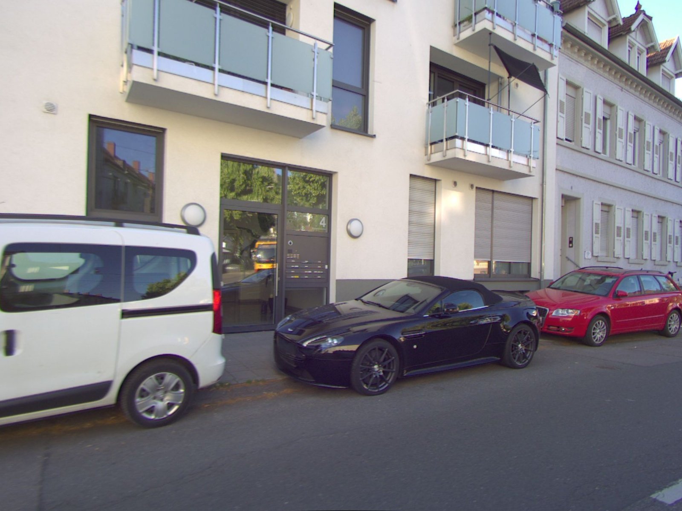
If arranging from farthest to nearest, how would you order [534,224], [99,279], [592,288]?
[534,224] → [592,288] → [99,279]

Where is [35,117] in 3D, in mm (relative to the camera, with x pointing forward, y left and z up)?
(5937, 4232, 1840)

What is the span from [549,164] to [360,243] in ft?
25.2

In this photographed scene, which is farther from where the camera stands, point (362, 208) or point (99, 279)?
point (362, 208)

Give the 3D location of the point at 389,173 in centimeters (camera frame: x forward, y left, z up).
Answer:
(946, -111, 177)

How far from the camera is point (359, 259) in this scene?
903cm

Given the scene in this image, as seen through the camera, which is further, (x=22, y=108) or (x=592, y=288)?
(x=592, y=288)

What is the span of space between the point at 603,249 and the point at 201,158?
14909 millimetres

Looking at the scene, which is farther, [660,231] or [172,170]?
[660,231]

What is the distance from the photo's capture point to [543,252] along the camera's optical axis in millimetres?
12874

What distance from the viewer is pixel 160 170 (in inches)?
275

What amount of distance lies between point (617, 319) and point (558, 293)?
1451mm

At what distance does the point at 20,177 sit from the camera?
5.87 metres

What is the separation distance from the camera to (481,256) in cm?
1151

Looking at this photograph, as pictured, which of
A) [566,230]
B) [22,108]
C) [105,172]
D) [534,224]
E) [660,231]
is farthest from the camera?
[660,231]

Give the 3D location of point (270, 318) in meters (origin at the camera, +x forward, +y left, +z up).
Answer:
(8.12, 1.35, -1.16)

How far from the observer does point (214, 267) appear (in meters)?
4.26

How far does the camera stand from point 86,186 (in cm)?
647

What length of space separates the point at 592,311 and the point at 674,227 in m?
15.9

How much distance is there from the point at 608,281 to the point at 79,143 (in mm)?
9883

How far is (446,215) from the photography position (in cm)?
1050

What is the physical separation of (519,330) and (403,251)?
3.81 metres

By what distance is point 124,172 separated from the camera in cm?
1078
